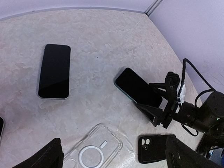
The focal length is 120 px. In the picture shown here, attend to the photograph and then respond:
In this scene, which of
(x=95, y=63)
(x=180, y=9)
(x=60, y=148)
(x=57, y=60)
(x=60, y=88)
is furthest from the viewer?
(x=180, y=9)

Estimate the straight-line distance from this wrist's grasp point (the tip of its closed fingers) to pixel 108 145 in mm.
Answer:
188

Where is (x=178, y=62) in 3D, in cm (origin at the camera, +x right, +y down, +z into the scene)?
(33.7, -11.3, 56.4)

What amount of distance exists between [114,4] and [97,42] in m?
0.304

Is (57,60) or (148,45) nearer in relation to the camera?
(57,60)

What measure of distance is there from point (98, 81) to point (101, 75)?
0.022 metres

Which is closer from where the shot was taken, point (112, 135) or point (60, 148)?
point (60, 148)

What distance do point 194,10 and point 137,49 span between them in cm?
42.6

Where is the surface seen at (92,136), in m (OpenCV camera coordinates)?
(-0.043, 0.116, 0.253)

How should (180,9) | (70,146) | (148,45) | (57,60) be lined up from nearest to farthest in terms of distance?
(70,146) < (57,60) < (148,45) < (180,9)

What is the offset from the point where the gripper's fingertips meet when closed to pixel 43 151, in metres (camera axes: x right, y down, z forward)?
(-0.049, -0.004, -0.026)

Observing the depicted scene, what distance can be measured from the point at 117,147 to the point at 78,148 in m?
0.092

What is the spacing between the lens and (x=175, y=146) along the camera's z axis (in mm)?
75

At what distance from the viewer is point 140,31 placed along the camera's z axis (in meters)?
0.517

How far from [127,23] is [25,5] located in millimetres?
424

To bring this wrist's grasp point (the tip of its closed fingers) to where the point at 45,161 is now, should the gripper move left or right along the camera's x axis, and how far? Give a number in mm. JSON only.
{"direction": "left", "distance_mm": 47}

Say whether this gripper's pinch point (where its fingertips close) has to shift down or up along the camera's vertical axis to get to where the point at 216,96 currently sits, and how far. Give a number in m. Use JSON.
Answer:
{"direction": "up", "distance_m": 0.024}

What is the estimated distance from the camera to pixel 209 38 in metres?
0.462

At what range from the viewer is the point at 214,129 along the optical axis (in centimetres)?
21.2

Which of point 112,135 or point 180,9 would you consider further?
point 180,9

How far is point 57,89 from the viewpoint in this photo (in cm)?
25.5

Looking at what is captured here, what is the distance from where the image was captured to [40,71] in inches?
10.13

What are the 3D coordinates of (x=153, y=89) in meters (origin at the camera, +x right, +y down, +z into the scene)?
(0.127, 0.016, 0.369)

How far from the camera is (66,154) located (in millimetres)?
213

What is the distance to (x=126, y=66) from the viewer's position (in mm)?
381

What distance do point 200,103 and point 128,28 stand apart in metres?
0.515

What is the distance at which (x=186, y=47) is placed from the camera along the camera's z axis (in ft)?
1.940
